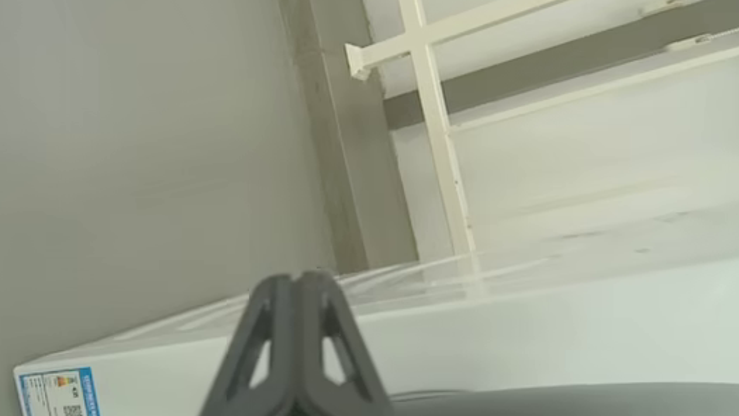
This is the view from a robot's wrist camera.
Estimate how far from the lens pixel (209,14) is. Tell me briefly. 4.4 ft from the camera.
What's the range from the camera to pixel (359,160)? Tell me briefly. About 4.5 ft.
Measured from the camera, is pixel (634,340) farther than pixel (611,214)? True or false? False
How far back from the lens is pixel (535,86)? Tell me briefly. It's roughly 4.4 ft from the lens.
